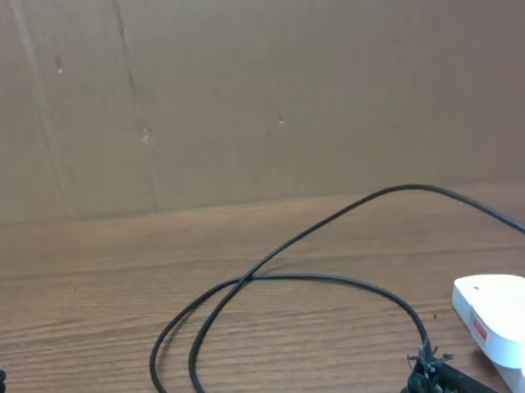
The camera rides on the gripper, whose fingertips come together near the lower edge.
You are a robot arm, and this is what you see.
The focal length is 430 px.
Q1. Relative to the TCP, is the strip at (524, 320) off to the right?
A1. yes

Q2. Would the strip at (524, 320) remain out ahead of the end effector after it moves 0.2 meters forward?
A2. no

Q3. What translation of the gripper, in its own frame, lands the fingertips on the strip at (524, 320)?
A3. right 0.205 meters, down 0.100 meters and forward 0.151 meters

